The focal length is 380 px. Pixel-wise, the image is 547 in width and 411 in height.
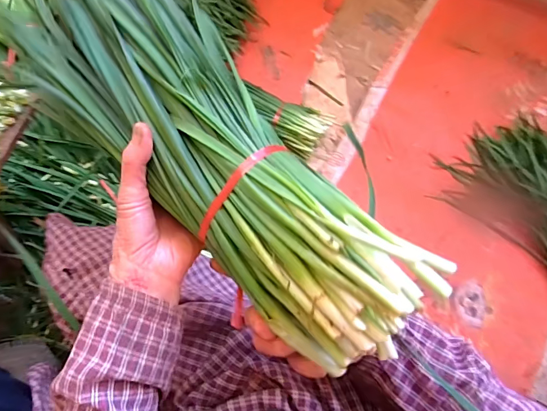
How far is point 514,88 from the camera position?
1247 millimetres

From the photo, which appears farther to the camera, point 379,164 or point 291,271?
point 379,164

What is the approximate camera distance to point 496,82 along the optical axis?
4.036 feet

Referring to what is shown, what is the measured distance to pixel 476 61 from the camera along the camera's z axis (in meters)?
1.249

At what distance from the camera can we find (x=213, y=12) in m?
0.958

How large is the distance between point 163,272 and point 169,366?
0.070 m

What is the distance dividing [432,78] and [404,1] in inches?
11.56

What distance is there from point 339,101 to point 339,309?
933 mm

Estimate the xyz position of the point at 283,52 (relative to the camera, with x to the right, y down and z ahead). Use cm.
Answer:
(2.0, -44.3, 111.1)

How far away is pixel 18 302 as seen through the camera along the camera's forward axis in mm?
706

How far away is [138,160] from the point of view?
0.880ft

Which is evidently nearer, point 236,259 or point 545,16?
point 236,259

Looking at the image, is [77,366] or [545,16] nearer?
[77,366]

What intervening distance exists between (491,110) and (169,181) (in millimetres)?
1141

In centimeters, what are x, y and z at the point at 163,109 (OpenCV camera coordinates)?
(-8.4, -7.2, 27.4)

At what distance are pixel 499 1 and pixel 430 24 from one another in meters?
0.266

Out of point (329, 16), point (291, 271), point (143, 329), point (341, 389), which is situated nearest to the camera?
point (291, 271)

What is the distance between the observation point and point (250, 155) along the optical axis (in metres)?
0.253

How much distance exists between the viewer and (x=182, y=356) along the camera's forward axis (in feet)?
1.382

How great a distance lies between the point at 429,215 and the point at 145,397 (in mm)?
864

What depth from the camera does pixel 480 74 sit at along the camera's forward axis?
1236 mm

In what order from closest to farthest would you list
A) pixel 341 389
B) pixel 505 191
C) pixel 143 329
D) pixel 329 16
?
1. pixel 143 329
2. pixel 341 389
3. pixel 505 191
4. pixel 329 16

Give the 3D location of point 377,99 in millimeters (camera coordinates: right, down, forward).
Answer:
(264, -282, 1066)
